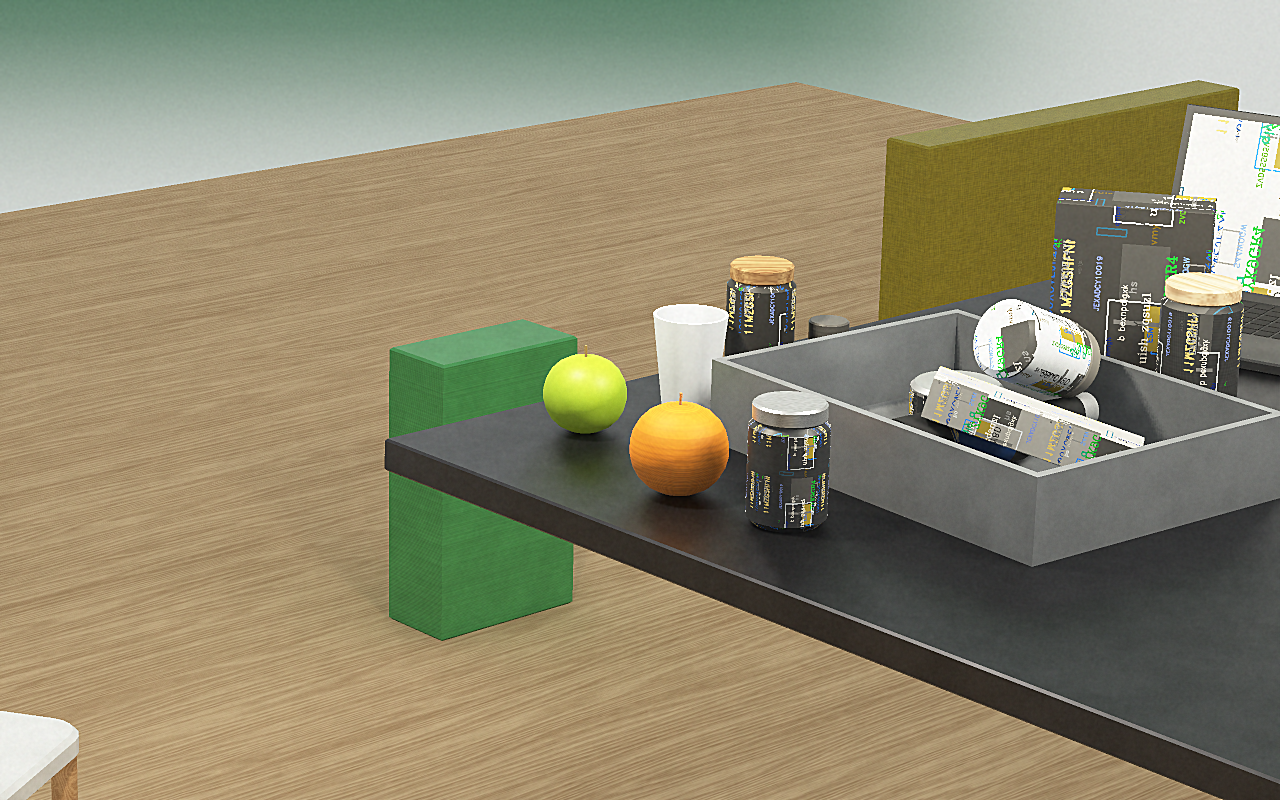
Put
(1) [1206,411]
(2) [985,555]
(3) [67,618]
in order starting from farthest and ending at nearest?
(3) [67,618]
(1) [1206,411]
(2) [985,555]

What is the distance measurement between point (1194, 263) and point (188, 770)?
79.31 inches

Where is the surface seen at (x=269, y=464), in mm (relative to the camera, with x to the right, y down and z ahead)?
(-665, 116, 5737)

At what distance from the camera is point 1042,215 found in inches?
226.12

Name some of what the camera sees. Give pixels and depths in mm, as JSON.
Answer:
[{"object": "box", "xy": [1020, 421], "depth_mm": 2678}, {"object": "cup", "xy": [688, 350], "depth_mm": 2875}]

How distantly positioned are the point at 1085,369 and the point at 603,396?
422mm

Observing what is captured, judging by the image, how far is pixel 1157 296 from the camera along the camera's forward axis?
2.908 metres

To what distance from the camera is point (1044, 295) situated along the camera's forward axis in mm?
3346

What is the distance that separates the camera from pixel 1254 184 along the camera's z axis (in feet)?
10.828

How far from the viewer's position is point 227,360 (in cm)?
636.1

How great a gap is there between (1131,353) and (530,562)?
2.196 meters

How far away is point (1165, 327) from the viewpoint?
9.280 ft

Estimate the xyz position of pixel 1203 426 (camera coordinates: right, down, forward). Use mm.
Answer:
(488, 23, 2768)

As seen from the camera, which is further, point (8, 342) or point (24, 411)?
point (8, 342)

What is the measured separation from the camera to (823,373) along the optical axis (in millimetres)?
2897

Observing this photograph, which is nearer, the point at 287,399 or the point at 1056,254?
the point at 1056,254

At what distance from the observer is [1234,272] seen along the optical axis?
130.23 inches

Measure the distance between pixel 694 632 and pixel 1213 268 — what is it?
71.51 inches
